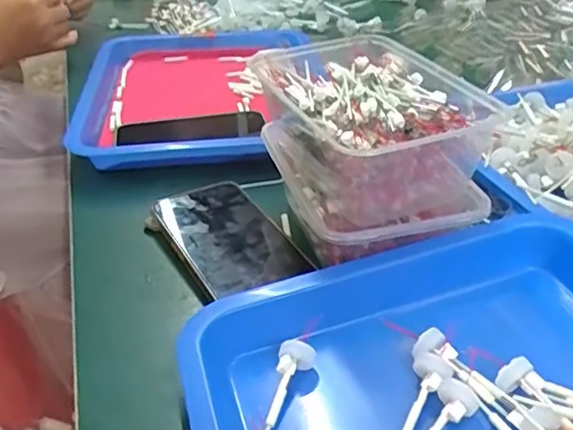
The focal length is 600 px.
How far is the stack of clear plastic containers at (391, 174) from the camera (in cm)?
43.5
